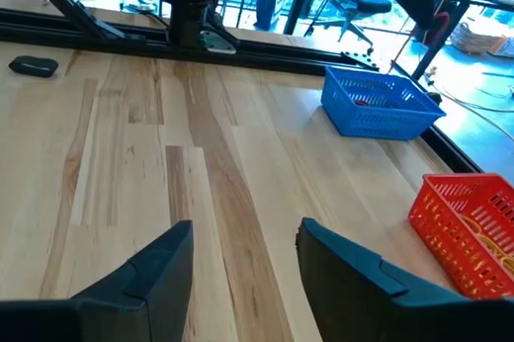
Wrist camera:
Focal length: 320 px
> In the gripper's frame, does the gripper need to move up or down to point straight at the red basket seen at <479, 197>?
Down.
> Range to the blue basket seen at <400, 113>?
Roughly 17.2 in.
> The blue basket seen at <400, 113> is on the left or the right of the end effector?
Right.
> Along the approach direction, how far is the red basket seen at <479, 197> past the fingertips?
Roughly 9.6 in.
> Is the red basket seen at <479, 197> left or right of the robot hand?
Right.
